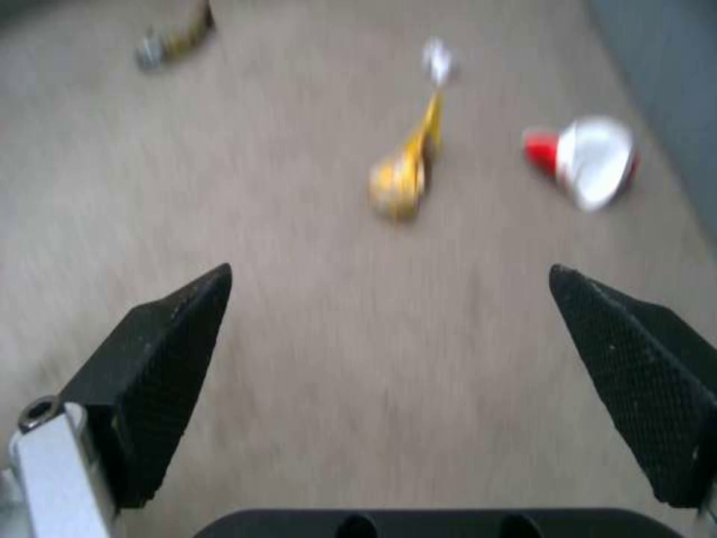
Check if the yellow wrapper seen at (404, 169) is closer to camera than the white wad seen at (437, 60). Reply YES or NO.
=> YES.
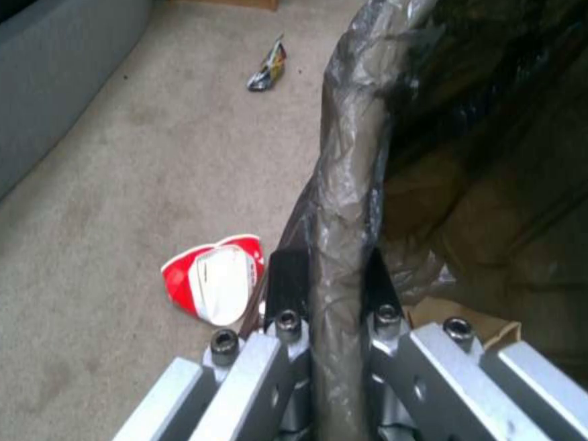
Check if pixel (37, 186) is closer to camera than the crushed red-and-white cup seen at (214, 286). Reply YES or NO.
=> NO.
